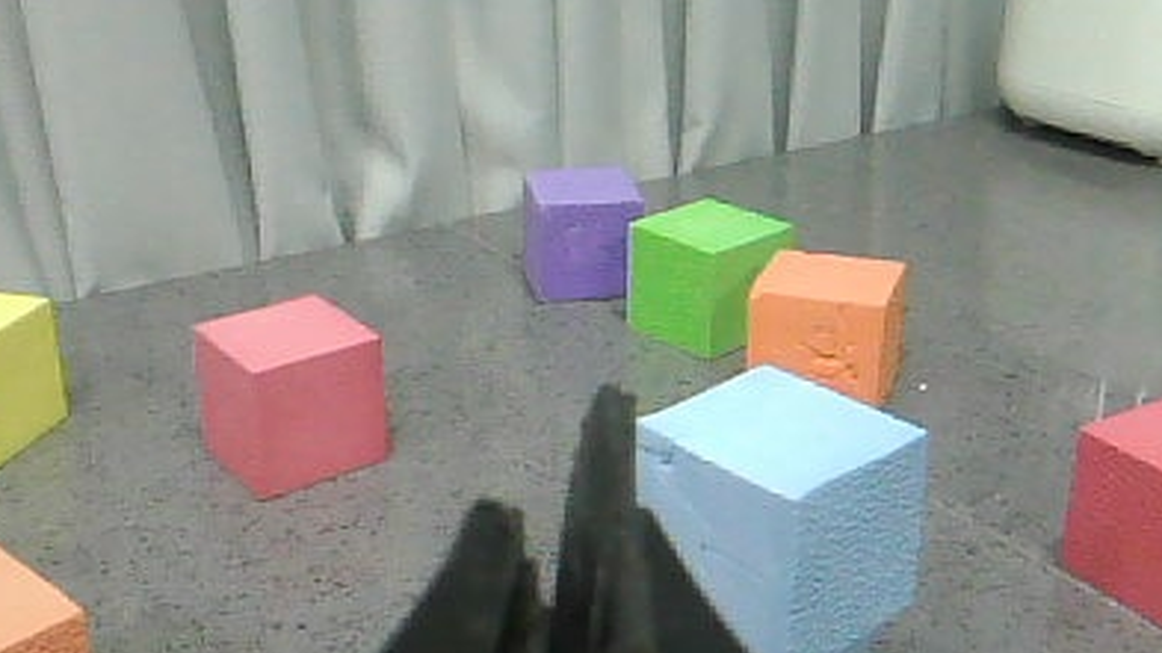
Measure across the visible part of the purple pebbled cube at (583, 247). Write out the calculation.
Real span ≈ 7.3 cm
Edge pixels: (583, 169), (583, 296)
Span in pixels = 296 - 169 = 127 px
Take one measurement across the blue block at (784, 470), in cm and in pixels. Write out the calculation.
Real span ≈ 8.2 cm
Edge pixels: (725, 386), (888, 618)
Span in pixels = √((888 - 725)² + (618 - 386)²) = 284 px
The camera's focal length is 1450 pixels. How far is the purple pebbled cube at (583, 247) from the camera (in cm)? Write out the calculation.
Depth = focal length × real span / span in pixels = 1450 × 7.3 / 127 = 83.3 cm
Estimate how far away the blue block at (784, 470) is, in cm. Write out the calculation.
Depth = focal length × real span / span in pixels = 1450 × 8.2 / 284 = 41.9 cm
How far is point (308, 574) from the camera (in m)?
0.554
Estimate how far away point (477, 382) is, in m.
0.711
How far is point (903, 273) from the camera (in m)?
0.687
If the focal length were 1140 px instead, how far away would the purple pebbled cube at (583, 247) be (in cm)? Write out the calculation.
Depth = focal length × real span / span in pixels = 1140 × 7.3 / 127 = 65.5 cm
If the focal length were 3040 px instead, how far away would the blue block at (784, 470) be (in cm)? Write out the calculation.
Depth = focal length × real span / span in pixels = 3040 × 8.2 / 284 = 87.8 cm
